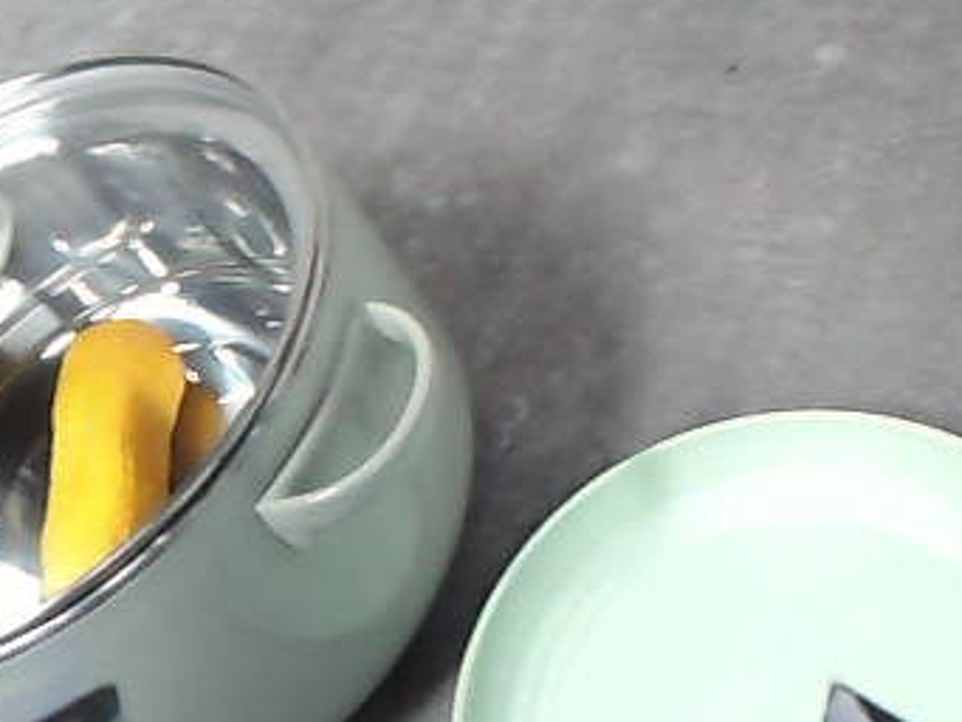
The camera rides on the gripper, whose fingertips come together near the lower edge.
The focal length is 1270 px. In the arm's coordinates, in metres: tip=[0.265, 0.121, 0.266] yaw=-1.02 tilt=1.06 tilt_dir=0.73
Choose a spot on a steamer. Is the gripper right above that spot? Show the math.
Steamer: at (258, 559)
Where the gripper would land: below the image
Gap right in the image ≈ -0.110 m
Gap up in the image ≈ 0.136 m
Image right, in the arm's axes = (cos(yaw), sin(yaw)) = (cos(-1.02), sin(-1.02)) = (0.523, -0.852)
Image up, in the arm's axes = (-sin(yaw), cos(yaw)) = (0.852, 0.523)
Move = gap right × image right + gap up × image up = -0.110 × (0.523, -0.852) + 0.136 × (0.852, 0.523) = (0.058, 0.165) m
Goal = tip + move = (0.265, 0.121) + (0.058, 0.165) = (0.323, 0.286) m
Length of the move = √(0.058² + 0.165²) = 0.175 m
Lined up (within 0.02 m)? 0.175 ≥ 0.02, so no
